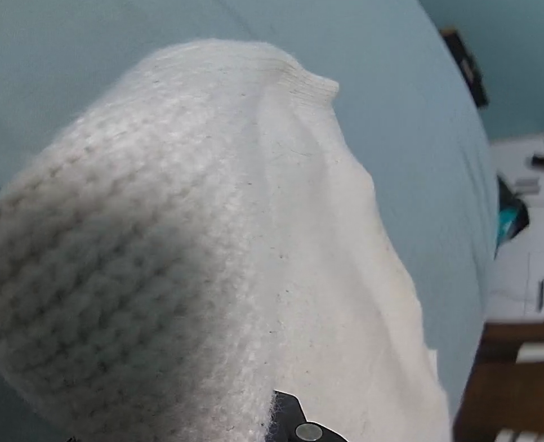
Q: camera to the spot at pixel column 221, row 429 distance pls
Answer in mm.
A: Close to 61mm.
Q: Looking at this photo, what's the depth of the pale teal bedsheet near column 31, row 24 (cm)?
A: Roughly 15cm from the viewpoint.
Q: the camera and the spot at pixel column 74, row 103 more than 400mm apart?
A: nope
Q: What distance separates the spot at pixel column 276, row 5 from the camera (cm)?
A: 31cm, roughly.
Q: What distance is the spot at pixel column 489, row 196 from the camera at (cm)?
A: The camera is 93cm from the spot at pixel column 489, row 196.
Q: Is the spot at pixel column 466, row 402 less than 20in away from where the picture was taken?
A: nope
